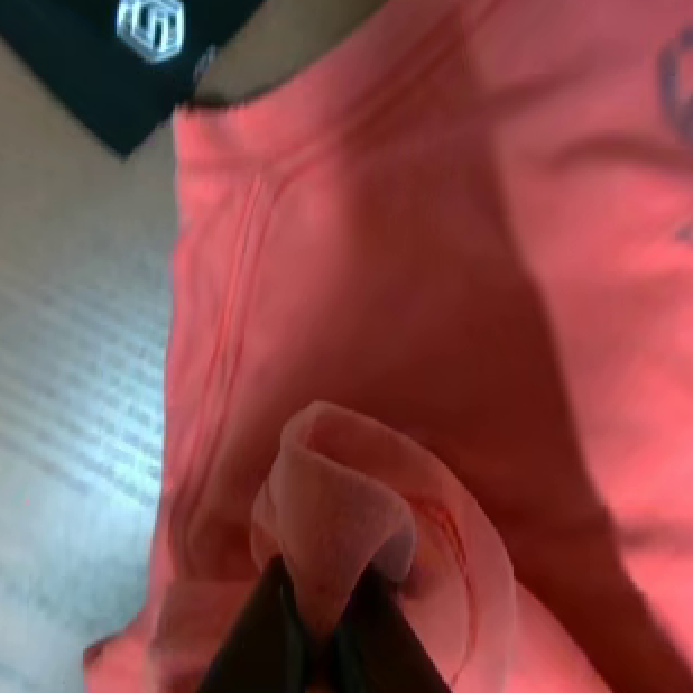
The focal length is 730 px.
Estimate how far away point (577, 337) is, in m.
0.22
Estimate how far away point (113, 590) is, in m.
0.24
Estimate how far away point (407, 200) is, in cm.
20.9
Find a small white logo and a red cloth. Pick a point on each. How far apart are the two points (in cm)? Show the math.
Small white logo: at (149, 7), depth ≈ 19.1 cm
Red cloth: at (608, 232), depth ≈ 21.2 cm
Offset across the image ≈ 14.1 cm
Depth offset = 21.2 − 19.1 = 2.1 cm
Total distance = √(offset across the image² + depth offset²) = √(14.1² + 2.1²) = 14.3 cm
